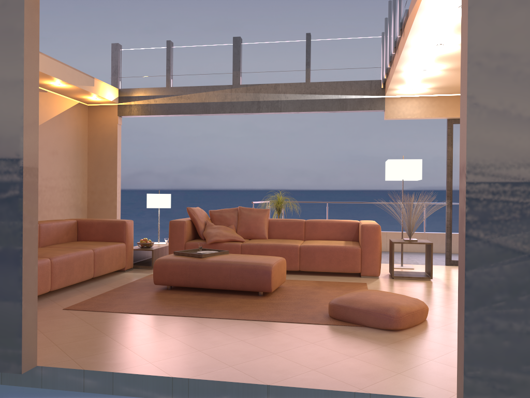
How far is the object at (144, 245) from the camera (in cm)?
634.6
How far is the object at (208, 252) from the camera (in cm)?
504.5
